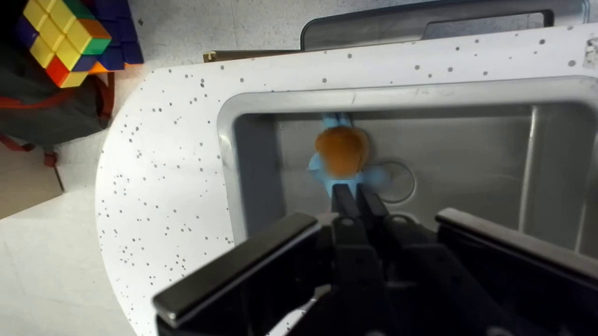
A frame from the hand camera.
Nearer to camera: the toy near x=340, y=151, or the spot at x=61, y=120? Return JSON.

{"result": "toy near x=340, y=151"}

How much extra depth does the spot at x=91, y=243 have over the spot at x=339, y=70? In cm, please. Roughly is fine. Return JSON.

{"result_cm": 101}

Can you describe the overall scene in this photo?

A dark gripper reaches over a grey metal basin set in a white, speckled surface with a rounded end. Inside the basin is a small item with an orange-brown rounded part and light blue parts. A large colourful cube puzzle and a dark bag with red trim are off to the side, over a pale floor.

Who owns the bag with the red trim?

The photo can't tell us who owns it.

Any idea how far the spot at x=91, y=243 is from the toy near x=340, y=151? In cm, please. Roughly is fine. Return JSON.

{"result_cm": 127}

